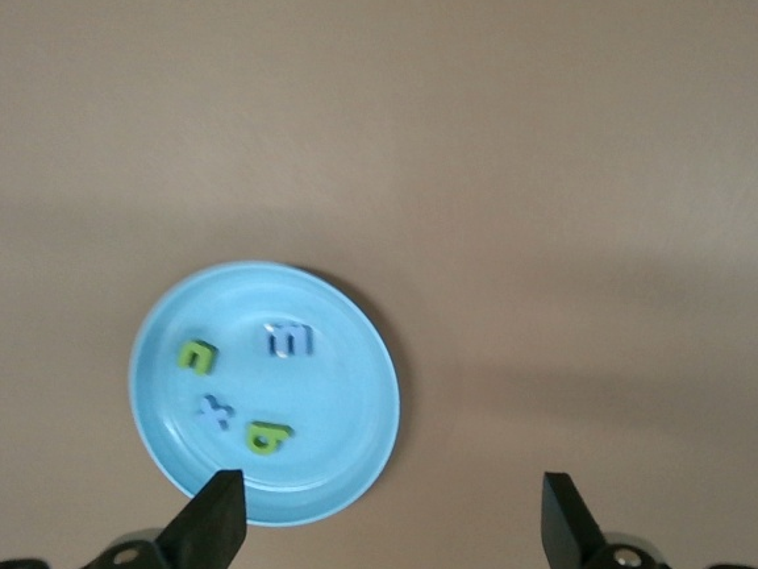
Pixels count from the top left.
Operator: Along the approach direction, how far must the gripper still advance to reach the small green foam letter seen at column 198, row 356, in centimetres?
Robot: 22.5 cm
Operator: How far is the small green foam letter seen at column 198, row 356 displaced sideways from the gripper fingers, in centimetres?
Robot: 16.4 cm to the left
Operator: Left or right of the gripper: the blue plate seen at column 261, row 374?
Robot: left
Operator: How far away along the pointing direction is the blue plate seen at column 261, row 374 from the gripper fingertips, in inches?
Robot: 8.8 in
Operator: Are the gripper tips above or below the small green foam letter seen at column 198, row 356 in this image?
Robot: below
